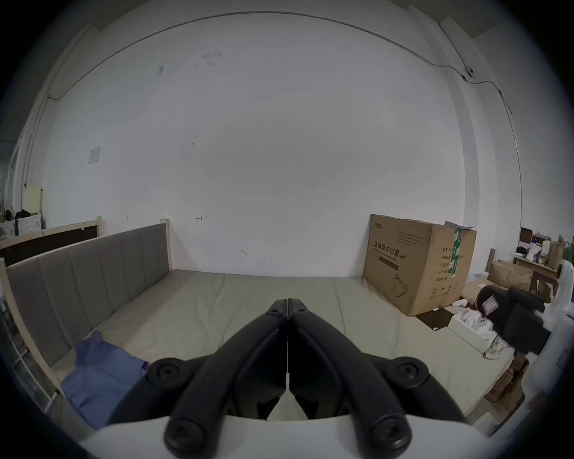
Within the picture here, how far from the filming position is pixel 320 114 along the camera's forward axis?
1102 millimetres

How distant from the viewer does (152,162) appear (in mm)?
1033

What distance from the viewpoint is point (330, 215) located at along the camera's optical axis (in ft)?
3.992

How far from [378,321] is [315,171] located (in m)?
1.001

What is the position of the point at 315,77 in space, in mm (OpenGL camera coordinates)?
(232, 1236, -1044)

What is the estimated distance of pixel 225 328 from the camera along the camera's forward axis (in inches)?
24.39

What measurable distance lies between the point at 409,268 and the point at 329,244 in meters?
0.598

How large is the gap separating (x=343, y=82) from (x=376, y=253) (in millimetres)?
1415

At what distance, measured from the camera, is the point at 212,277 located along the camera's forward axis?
110.2 cm

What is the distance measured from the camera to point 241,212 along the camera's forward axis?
115.8 centimetres

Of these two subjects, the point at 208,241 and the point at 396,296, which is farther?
the point at 208,241

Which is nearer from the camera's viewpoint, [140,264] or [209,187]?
[140,264]

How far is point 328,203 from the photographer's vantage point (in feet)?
3.948

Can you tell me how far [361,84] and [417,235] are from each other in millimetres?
1325

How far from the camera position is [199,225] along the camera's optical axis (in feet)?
3.756

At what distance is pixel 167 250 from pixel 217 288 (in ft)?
1.744

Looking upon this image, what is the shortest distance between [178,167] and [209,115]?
45.1cm

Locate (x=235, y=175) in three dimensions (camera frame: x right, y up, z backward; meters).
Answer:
(-0.349, 0.367, -1.118)

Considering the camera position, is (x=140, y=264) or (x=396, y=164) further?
(x=396, y=164)

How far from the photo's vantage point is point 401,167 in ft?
3.954

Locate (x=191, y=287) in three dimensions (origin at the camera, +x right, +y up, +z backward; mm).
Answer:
(-580, -354, -924)
